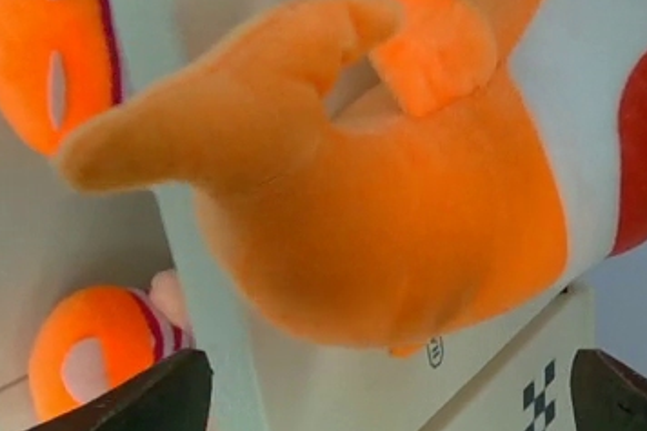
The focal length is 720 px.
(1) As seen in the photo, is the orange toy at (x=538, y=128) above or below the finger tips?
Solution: above
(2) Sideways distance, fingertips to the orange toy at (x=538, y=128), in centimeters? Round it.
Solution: 4 right
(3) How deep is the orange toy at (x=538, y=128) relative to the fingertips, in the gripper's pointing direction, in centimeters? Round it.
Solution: 7
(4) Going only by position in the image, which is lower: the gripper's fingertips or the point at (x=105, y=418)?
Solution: the point at (x=105, y=418)
